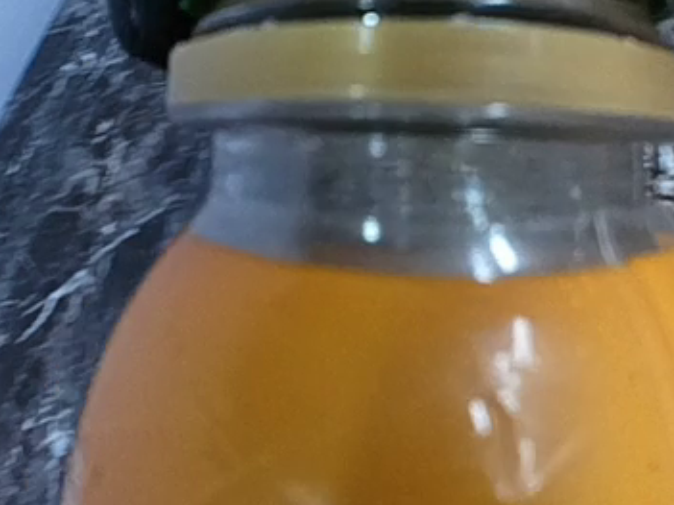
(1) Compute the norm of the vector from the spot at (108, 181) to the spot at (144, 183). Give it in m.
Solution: 0.043 metres
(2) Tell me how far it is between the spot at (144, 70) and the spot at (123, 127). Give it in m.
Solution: 0.063 metres
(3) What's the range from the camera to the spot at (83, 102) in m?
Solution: 0.581 metres
